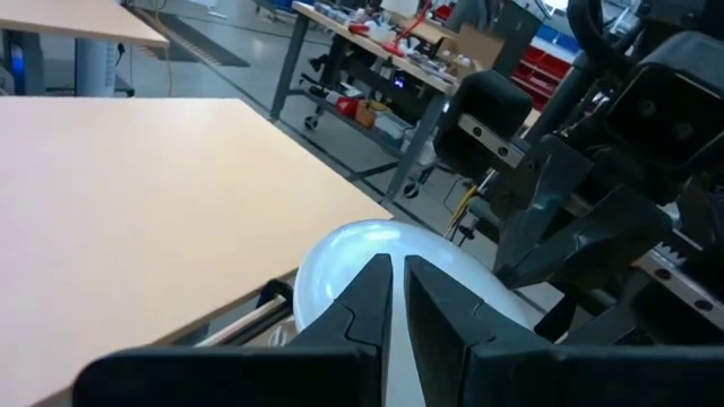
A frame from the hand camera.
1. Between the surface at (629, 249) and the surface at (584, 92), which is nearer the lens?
The surface at (629, 249)
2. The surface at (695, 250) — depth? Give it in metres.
0.161 metres
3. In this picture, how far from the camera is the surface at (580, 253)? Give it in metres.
0.151 metres
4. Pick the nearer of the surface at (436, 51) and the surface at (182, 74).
The surface at (436, 51)
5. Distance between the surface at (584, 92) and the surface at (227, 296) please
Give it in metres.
0.780 metres
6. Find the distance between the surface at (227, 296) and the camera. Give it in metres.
0.610 metres
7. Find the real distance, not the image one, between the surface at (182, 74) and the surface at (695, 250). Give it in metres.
3.244 metres
